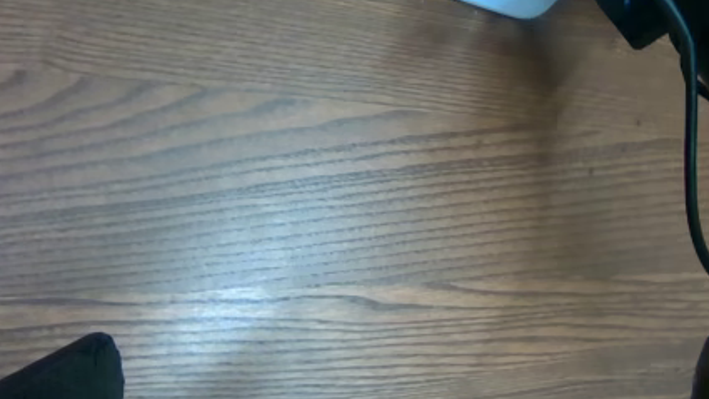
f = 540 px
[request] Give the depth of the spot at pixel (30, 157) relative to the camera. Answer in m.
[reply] 0.290 metres
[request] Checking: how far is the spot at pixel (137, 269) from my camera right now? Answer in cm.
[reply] 29.7 centimetres
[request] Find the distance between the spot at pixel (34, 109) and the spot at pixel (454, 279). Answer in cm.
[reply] 26.3 centimetres
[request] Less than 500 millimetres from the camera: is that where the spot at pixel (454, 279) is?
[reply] yes
